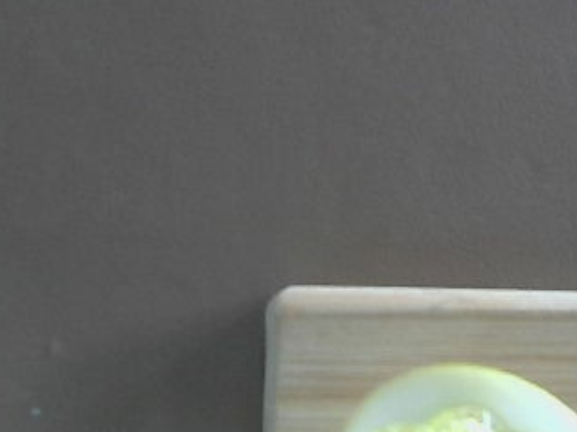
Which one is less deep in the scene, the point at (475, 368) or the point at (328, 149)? the point at (475, 368)
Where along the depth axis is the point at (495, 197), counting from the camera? around 176 mm
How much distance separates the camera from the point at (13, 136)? around 191 mm
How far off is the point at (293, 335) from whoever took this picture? around 166 mm
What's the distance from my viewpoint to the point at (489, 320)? around 160 mm
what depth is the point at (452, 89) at around 177 mm
